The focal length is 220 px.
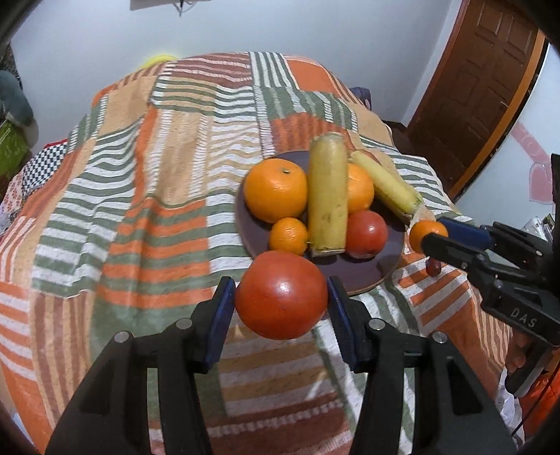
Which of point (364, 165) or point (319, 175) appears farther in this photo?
point (364, 165)

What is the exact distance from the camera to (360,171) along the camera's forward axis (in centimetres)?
22.4

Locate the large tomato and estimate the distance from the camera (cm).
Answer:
[281, 295], 9.5 cm

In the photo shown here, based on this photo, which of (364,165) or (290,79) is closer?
(364,165)

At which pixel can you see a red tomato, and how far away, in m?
(366, 229), 0.192 m

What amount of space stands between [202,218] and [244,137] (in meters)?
0.157

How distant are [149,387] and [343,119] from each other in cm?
50.1

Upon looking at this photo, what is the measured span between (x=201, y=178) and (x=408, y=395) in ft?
1.051

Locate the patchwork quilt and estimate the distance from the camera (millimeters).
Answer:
(166, 209), 221 millimeters

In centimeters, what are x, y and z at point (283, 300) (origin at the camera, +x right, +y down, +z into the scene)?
(0.2, 3.3, 9.5)

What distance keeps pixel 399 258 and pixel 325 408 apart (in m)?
0.164

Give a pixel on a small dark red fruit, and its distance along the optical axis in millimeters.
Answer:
(434, 268), 218 millimeters

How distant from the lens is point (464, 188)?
961mm

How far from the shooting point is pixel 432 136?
156.6 cm

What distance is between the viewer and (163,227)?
20.6 cm

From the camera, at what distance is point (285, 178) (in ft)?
0.651

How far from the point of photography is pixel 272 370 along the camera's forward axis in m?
0.146

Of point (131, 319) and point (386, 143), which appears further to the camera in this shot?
point (386, 143)

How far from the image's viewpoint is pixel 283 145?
30.1 cm

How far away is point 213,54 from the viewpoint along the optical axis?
0.409 meters

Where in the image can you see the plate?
(367,277)

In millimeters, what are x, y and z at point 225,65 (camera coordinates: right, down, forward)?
(-127, -375, 403)
